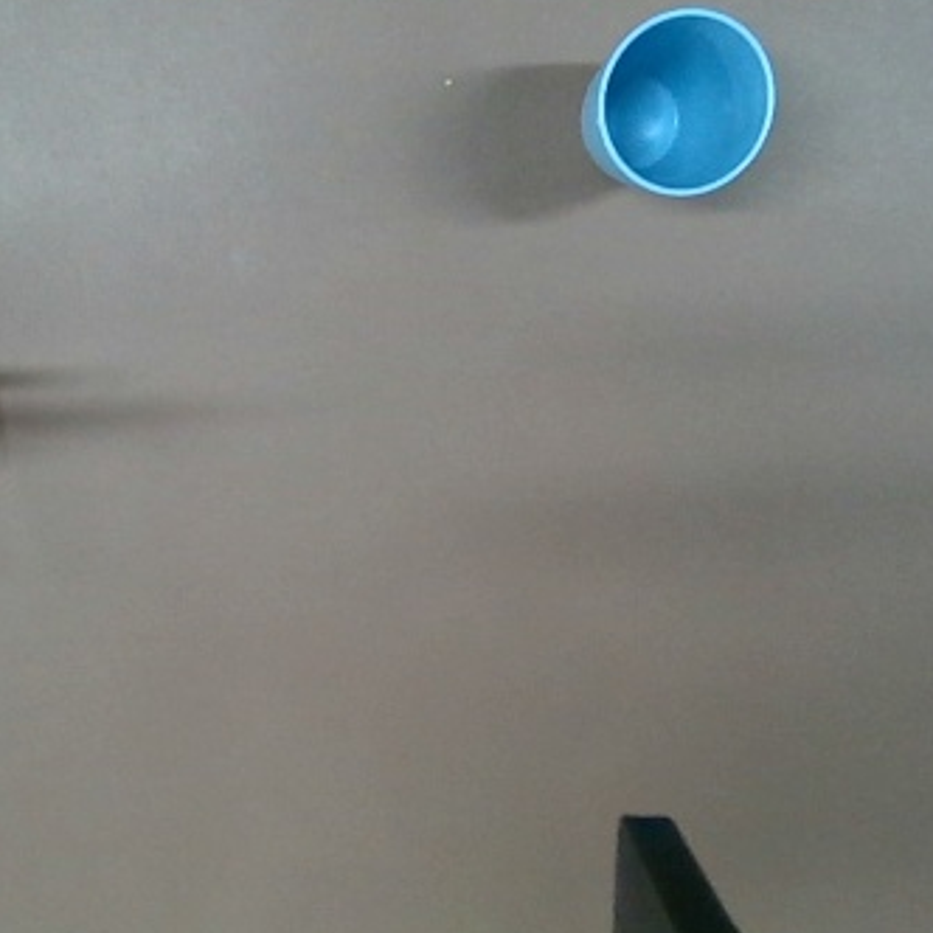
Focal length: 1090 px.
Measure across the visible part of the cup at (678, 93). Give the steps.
True span: about 8.7 cm
Endpoints: (678, 9), (678, 195)
Span in pixels = 195 - 9 = 186 px
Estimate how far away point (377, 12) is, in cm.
57.2
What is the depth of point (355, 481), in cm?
62.8
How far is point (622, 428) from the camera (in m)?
0.619
